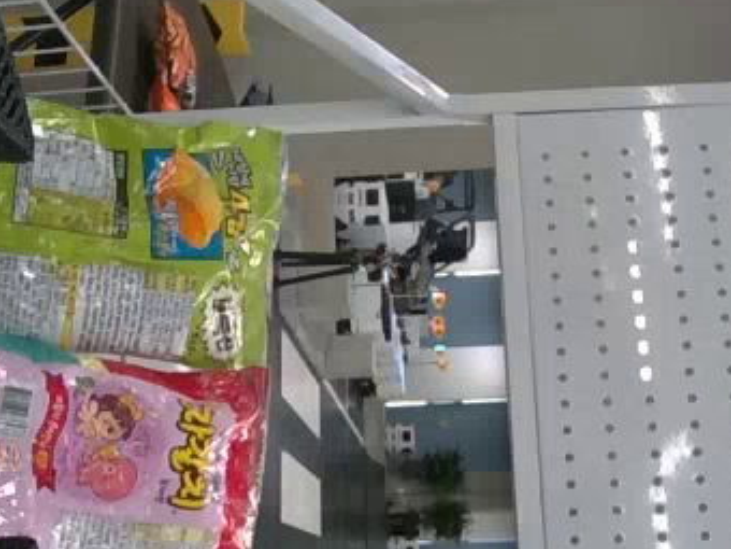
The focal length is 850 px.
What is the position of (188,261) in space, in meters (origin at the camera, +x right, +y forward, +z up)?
(-0.111, 0.533, 0.008)

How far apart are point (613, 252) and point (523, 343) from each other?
81 millimetres

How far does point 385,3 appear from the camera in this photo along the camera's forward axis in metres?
2.07

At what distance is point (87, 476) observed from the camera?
1.512 ft

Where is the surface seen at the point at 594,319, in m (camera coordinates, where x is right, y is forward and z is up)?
(0.140, 0.520, -0.028)

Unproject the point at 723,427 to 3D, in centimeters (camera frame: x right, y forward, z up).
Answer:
(21.2, 49.5, -9.1)

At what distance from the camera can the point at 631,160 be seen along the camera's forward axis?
0.55 meters

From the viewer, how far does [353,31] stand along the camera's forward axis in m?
0.49

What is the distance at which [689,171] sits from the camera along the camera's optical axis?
1.779ft

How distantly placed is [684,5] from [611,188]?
69.43 inches

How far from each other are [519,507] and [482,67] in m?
1.98

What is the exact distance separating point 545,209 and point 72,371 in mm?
304

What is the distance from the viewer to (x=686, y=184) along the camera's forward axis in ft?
1.77

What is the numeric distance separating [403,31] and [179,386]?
181.2 centimetres

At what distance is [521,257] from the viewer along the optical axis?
1.758ft

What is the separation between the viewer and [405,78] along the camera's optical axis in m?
0.53

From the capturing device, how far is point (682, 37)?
2213 millimetres

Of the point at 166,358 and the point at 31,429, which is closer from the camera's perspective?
the point at 31,429

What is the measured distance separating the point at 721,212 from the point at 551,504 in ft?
0.69
